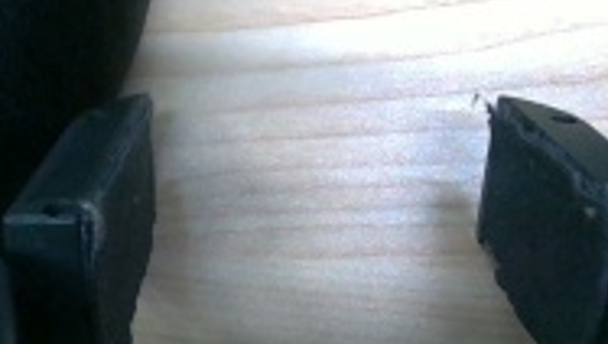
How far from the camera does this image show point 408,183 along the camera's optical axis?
0.12 meters

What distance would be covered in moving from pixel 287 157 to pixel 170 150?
0.064 ft

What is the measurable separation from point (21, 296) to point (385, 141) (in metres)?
0.07

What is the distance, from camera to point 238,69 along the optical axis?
124mm

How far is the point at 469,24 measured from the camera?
131mm

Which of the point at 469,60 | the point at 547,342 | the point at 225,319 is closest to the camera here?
the point at 547,342

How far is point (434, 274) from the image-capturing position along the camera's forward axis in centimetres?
11.3

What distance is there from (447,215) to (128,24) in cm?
5.9

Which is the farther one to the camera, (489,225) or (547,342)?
(489,225)

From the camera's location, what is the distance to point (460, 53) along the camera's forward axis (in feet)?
0.42

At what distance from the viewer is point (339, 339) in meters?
0.11

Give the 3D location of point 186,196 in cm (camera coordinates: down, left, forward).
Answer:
(0.4, 1.9, 11.4)

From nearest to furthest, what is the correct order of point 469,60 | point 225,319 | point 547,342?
1. point 547,342
2. point 225,319
3. point 469,60

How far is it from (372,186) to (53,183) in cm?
6.0

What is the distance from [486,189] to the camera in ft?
0.33

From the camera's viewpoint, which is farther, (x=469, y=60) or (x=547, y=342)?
(x=469, y=60)

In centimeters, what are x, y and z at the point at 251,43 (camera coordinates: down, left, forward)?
(-2.3, 1.0, 12.6)

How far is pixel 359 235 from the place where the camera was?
0.11m

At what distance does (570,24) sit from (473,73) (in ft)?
0.07

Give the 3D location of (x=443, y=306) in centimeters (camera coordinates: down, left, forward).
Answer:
(2.0, -2.1, 11.1)

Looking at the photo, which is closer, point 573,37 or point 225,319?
point 225,319

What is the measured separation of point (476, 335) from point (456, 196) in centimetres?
2.2

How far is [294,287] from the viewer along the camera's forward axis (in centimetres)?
11.0
